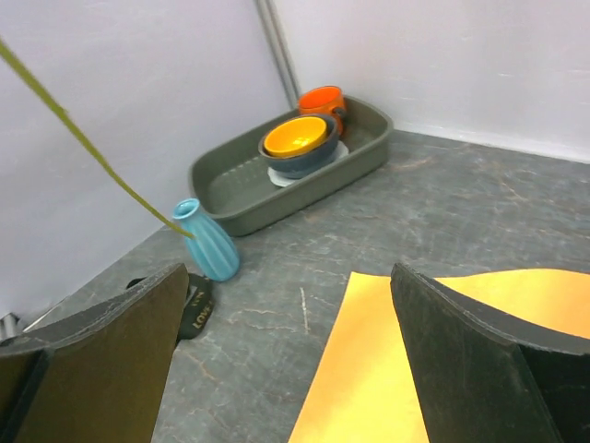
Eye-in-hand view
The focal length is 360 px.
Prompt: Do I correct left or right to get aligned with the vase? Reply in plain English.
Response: With the gripper as reference, the vase sits to the left.

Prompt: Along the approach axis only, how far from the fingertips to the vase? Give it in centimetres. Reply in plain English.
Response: Only counting the approach direction, the vase is forward of the fingertip plane by 20cm.

